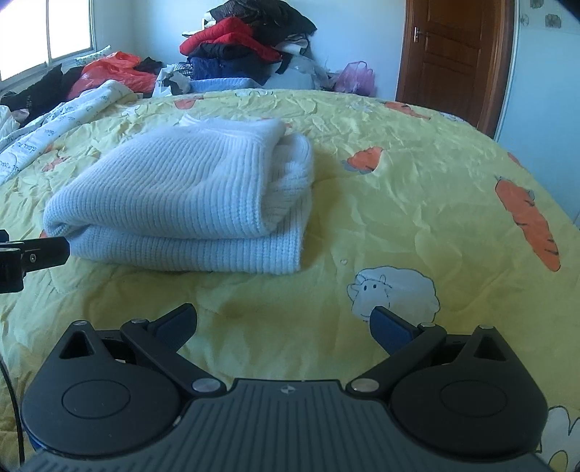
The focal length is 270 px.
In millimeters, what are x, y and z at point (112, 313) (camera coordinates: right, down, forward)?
(-127, 51, 165)

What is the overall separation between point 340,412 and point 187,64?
198.3 centimetres

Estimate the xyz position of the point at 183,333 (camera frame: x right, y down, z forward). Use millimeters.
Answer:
(-45, 40, 109)

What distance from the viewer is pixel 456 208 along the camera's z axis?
25.9 cm

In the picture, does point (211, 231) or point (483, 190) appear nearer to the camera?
point (211, 231)

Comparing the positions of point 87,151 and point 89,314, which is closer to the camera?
point 89,314

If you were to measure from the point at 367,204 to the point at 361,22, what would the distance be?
88.85 inches

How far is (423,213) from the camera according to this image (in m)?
0.250

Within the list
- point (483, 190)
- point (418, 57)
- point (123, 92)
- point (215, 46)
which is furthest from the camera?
point (418, 57)

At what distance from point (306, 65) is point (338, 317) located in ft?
6.281

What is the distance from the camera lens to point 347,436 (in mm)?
40

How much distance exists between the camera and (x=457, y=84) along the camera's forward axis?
1.659 meters

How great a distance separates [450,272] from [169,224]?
0.216 m

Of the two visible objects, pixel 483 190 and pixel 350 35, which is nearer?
pixel 483 190

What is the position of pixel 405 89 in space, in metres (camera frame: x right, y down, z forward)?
(1.013, -1.282, 1.832)

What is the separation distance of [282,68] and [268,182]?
182.8 cm

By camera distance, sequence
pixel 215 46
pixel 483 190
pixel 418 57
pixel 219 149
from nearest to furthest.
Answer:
pixel 219 149, pixel 483 190, pixel 215 46, pixel 418 57

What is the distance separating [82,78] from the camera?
725mm

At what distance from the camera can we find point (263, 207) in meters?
0.166

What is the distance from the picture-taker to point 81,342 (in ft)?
0.222

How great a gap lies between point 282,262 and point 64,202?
182mm

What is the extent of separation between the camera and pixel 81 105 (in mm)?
528

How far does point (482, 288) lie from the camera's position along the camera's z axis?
179 millimetres
